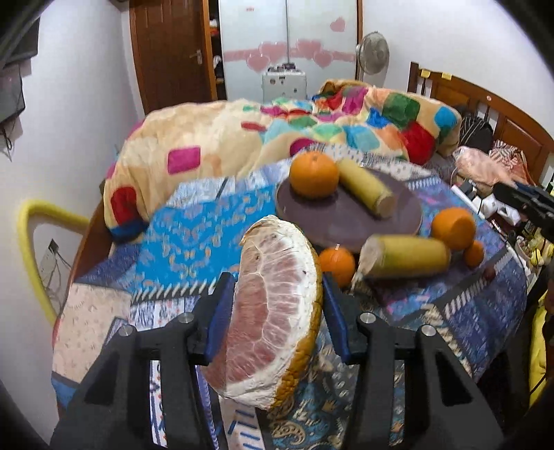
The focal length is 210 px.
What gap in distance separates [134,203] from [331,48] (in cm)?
217.1

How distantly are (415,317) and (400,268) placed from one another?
56 millimetres

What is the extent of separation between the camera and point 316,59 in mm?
1588

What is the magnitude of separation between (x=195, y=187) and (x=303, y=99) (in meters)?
1.49

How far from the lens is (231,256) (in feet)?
0.74

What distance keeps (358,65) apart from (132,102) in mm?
2511

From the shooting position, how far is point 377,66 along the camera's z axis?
1.31 meters

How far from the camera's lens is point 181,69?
5.780 ft

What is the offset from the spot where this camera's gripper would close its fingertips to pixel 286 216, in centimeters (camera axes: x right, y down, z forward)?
(1.0, -4.3, 11.0)

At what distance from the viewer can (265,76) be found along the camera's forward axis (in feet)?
4.57

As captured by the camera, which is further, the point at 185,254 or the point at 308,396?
the point at 185,254

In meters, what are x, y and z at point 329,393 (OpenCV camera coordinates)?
(0.038, 0.126, 0.116)

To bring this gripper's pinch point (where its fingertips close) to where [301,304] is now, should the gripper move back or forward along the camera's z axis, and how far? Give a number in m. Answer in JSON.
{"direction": "back", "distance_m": 0.037}

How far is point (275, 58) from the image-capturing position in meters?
1.53

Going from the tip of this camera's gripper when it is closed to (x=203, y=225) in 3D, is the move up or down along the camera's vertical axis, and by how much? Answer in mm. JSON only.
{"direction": "up", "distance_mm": 32}

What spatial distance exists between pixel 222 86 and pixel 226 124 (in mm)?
1478

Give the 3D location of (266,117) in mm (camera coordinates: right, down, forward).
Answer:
(-41, -395, 725)

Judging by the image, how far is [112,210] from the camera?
46.3 cm

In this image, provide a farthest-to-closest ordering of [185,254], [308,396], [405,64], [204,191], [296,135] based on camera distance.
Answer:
[405,64] > [296,135] > [204,191] > [185,254] > [308,396]

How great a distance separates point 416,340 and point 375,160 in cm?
41.0

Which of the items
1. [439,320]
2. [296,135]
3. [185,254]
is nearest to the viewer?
[439,320]

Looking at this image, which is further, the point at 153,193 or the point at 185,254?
the point at 153,193

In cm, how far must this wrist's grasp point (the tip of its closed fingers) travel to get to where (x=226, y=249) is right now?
11.7

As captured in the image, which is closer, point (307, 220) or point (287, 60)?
point (307, 220)

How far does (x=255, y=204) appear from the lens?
28.6 centimetres

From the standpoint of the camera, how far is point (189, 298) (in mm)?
187

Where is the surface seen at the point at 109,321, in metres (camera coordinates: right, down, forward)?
(-0.280, 0.163, 0.241)
